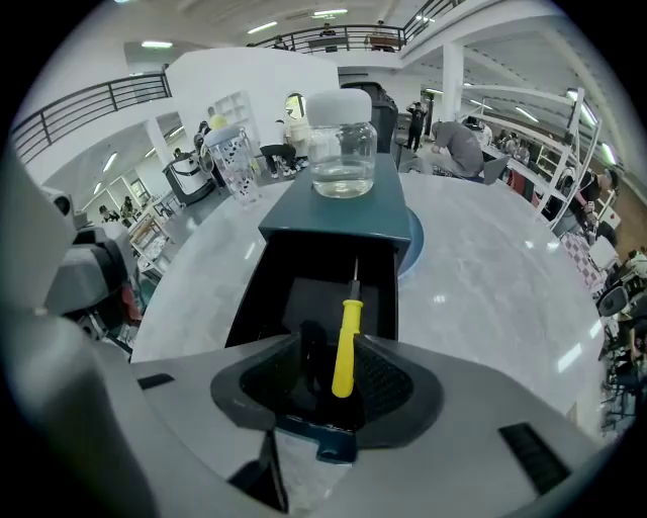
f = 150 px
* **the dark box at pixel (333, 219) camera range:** 148 mm
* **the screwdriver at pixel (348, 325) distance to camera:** 125 mm
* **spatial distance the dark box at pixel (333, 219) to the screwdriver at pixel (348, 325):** 101 mm
